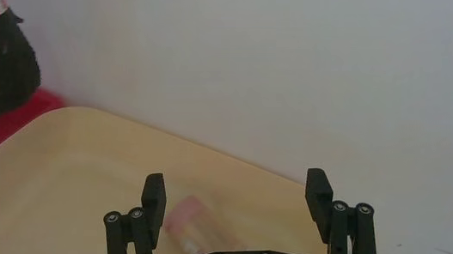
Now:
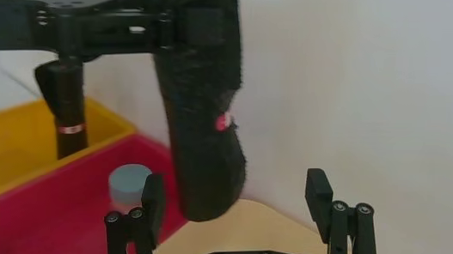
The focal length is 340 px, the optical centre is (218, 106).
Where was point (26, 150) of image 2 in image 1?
out of view
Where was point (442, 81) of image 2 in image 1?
out of view
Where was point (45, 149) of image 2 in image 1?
out of view
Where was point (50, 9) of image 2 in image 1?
out of view
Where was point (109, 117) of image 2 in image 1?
out of view
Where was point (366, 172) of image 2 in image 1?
[178, 64]
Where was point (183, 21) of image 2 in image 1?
out of view
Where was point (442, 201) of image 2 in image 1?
[234, 80]
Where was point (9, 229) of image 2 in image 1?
out of view
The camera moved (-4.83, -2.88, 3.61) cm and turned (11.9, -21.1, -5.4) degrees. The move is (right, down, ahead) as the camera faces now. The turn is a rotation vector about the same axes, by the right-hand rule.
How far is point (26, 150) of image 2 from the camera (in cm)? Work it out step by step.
Match in image 1: out of view, so can't triangulate
Estimated depth ≈ 53.6 cm
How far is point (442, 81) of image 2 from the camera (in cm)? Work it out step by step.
Match in image 1: out of view, so can't triangulate
Estimated depth ≈ 25.9 cm
